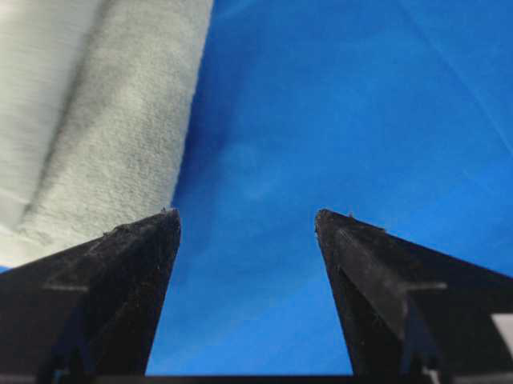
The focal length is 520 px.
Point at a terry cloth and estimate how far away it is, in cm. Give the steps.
Location: (111, 172)
Edge pixels: (64, 114), (180, 164)
Span in the image = sqrt((180 - 64)**2 + (164 - 114)**2) = 126 px
Actual span ~ 7.0 cm
Depth = focal length * actual span / span in the image = 520 * 7.0 / 126 = 28.9 cm
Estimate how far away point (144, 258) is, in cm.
12.3
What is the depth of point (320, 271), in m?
0.32
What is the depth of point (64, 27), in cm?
30.5
